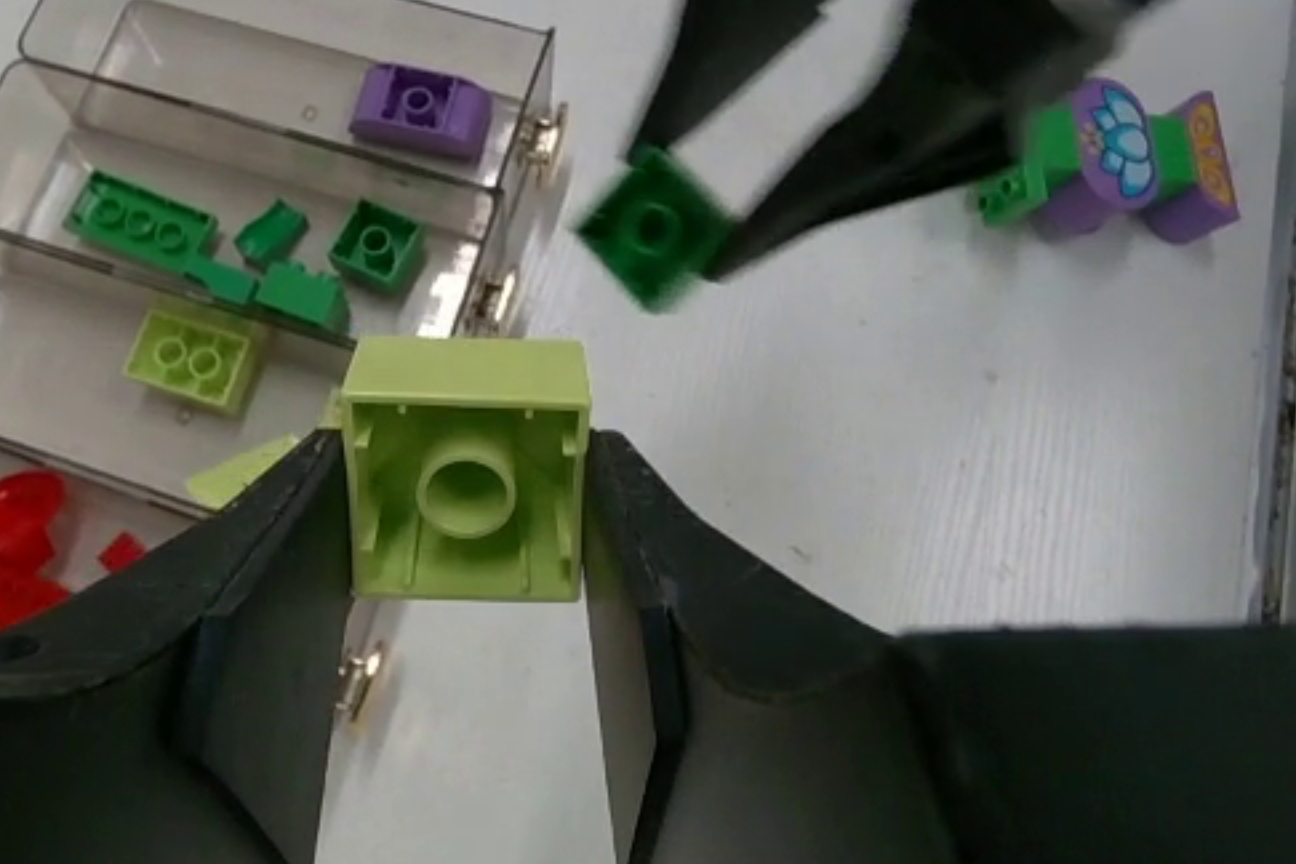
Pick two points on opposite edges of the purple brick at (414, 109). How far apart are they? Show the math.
True span ≈ 6.1 cm
Edge pixels: (361, 99), (489, 124)
Span in the image = sqrt((489 - 361)^2 + (124 - 99)^2) = 130 px
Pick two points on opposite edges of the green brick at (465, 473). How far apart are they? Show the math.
True span ≈ 3.7 cm
Edge pixels: (465, 340), (465, 598)
Span in the image = 598 - 340 = 258 px
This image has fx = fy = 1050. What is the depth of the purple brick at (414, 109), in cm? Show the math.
Distance = focal length * true span / span in the image = 1050 * 6.1 / 130 = 49.3 cm
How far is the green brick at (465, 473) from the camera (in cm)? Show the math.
Distance = focal length * true span / span in the image = 1050 * 3.7 / 258 = 15.1 cm
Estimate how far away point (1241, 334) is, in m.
0.47
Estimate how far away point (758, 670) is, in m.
0.07
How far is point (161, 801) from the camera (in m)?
0.07
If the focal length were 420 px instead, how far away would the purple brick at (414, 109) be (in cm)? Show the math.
Distance = focal length * true span / span in the image = 420 * 6.1 / 130 = 19.7 cm
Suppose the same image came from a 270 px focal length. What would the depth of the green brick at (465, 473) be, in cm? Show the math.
Distance = focal length * true span / span in the image = 270 * 3.7 / 258 = 3.9 cm
